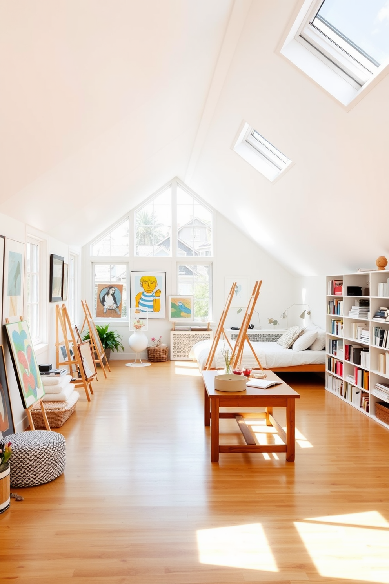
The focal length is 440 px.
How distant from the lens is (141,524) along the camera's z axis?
8.83 ft

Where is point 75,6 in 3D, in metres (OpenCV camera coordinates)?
(-0.61, -1.47, 2.26)

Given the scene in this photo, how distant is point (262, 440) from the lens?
4.14 metres

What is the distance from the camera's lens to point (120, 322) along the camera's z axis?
895 cm

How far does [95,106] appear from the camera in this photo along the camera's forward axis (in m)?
3.43

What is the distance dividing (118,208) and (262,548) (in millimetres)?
6445

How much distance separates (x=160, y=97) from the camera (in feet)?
14.0

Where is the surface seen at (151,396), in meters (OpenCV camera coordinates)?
(-0.57, 1.39, 5.86)

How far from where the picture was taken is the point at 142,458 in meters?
3.75

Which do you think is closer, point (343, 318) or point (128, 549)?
point (128, 549)

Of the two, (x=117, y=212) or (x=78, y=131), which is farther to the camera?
(x=117, y=212)

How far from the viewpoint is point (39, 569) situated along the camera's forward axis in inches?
88.8

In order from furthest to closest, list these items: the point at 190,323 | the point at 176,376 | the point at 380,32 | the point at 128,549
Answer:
the point at 190,323 > the point at 176,376 > the point at 380,32 > the point at 128,549

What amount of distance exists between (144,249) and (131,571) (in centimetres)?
734

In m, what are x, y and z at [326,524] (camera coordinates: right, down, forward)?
(0.81, 1.42, 2.70)

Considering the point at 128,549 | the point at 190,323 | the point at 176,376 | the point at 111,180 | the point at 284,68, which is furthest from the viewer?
the point at 190,323

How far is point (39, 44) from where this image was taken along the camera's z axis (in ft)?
7.68

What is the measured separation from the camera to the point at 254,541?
8.21 feet

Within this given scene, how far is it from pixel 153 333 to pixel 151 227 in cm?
220

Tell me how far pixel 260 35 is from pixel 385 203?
1.81m

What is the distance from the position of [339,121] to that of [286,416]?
8.14 feet

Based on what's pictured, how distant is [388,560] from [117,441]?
2.54m

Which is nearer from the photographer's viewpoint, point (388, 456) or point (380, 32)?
point (380, 32)
